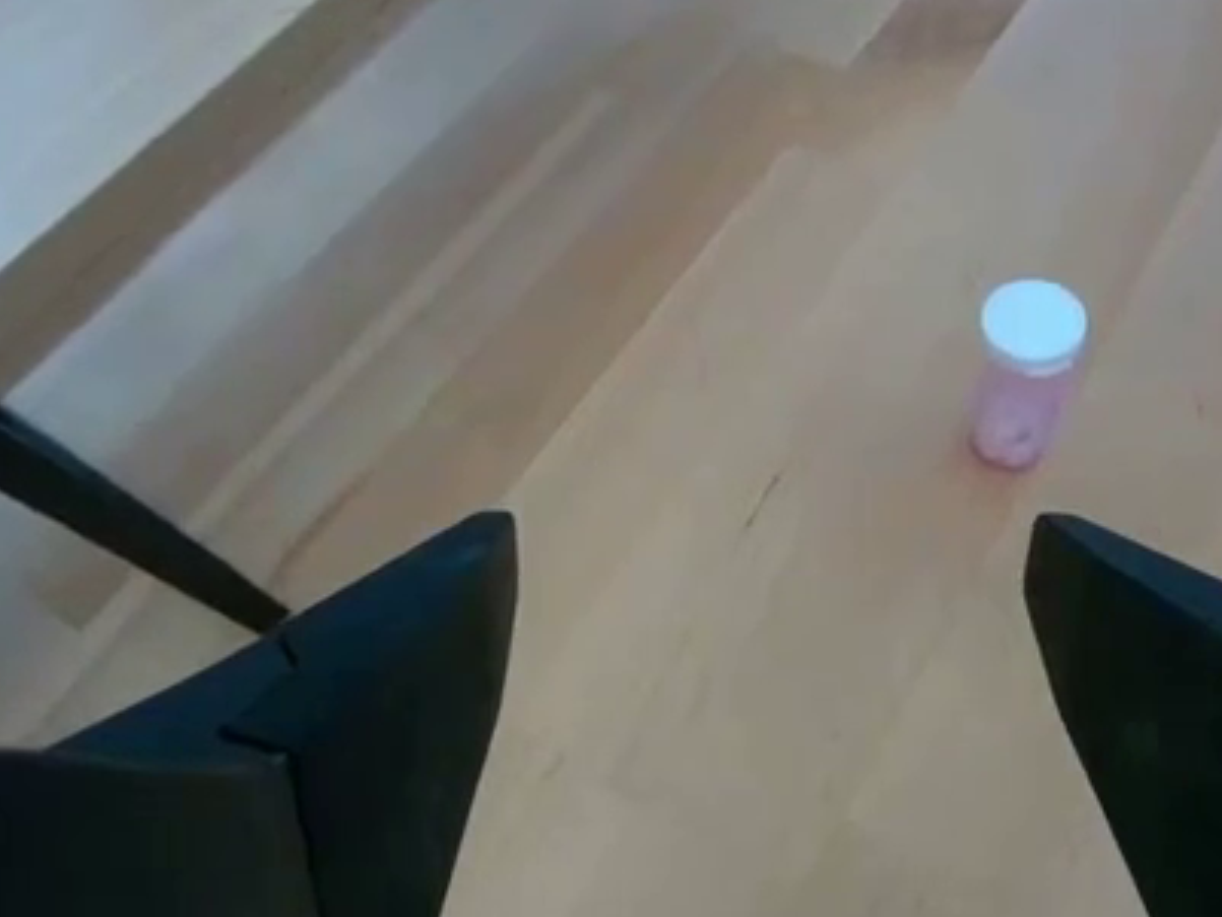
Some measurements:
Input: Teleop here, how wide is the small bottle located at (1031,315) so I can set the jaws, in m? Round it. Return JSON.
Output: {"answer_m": 0.02}
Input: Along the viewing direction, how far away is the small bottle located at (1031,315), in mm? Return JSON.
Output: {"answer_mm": 256}
